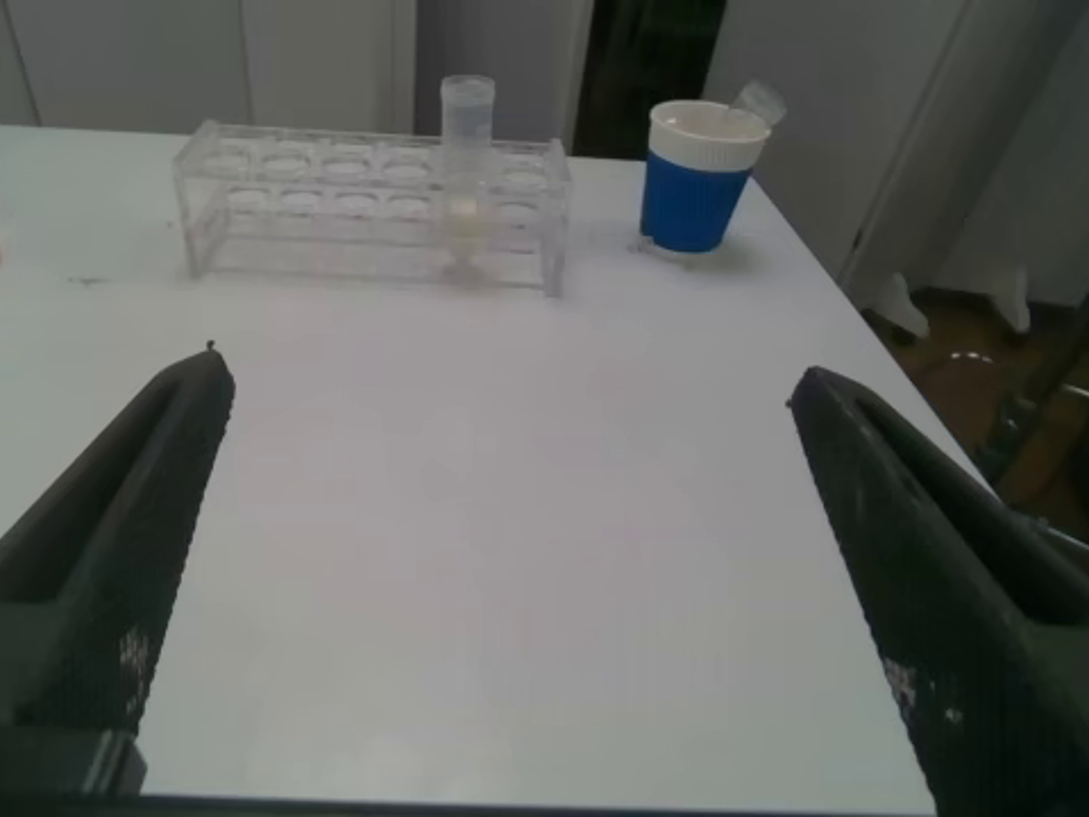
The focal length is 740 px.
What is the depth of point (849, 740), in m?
0.260
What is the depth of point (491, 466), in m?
0.354
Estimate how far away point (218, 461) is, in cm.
34.6
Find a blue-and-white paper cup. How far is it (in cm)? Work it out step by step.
Position in the image: (706, 137)
Opposite edges: (697, 250), (711, 104)
Apparent size = √((711 − 697)² + (250 − 104)²) = 147 px
True size ≈ 10.0 cm
Depth = focal length × true size / apparent size = 740 × 10.0 / 147 = 50.3 cm
